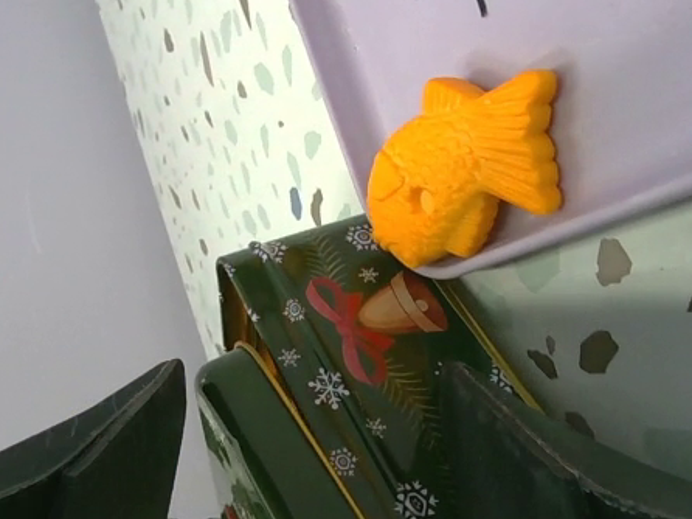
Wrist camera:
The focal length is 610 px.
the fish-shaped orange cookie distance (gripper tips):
0.066 meters
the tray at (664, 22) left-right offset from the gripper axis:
0.058 meters to the right
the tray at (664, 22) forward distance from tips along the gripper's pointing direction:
0.017 meters
